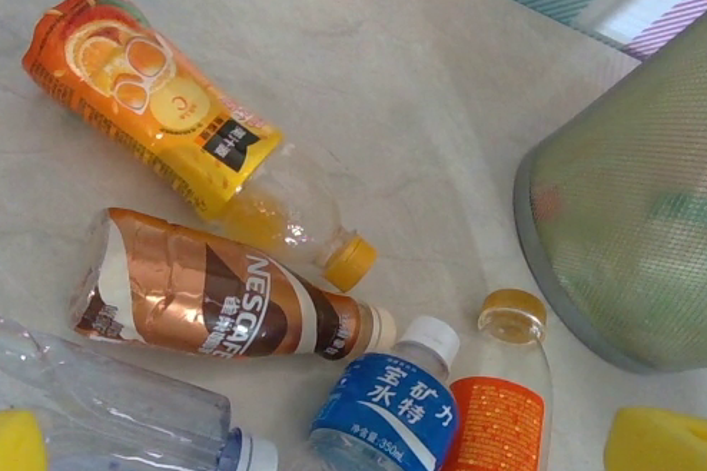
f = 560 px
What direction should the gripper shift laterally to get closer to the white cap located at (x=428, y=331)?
right
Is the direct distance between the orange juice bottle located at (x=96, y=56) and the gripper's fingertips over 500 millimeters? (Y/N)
N
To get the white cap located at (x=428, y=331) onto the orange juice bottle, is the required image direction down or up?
up
